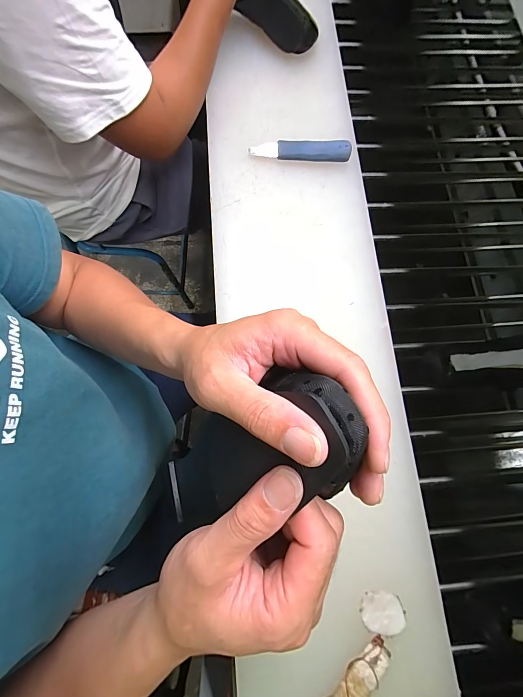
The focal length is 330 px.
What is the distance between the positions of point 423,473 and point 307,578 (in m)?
0.601

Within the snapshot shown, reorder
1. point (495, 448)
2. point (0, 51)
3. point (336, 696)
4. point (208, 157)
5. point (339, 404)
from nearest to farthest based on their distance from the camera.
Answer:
point (339, 404) < point (0, 51) < point (336, 696) < point (208, 157) < point (495, 448)

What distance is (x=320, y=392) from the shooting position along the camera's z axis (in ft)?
0.546

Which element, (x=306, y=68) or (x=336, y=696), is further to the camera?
(x=306, y=68)

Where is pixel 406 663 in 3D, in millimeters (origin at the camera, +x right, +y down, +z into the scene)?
(155, 337, 391)

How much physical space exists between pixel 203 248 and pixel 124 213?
66.5cm

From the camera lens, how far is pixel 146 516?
0.481m

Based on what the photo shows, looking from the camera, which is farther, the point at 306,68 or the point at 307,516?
the point at 306,68

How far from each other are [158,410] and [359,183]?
1.494 ft

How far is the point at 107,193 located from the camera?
565 millimetres

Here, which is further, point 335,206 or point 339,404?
point 335,206

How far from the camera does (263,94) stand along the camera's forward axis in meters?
0.515

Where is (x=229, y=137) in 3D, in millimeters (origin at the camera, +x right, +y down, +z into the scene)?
(-52, -337, 494)

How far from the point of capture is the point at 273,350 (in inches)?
7.68

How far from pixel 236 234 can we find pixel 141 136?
18.1cm

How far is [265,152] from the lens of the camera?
0.493m

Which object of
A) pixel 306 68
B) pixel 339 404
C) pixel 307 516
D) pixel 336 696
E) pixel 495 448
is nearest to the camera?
pixel 339 404

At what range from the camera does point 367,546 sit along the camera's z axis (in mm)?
415

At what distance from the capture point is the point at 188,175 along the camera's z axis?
65.5 centimetres

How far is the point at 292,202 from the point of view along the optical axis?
19.22 inches

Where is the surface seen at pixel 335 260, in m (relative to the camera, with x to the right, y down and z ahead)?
(0.107, -0.132, 0.479)

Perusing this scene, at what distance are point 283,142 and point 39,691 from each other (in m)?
0.650

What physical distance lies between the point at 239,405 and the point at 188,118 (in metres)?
0.471
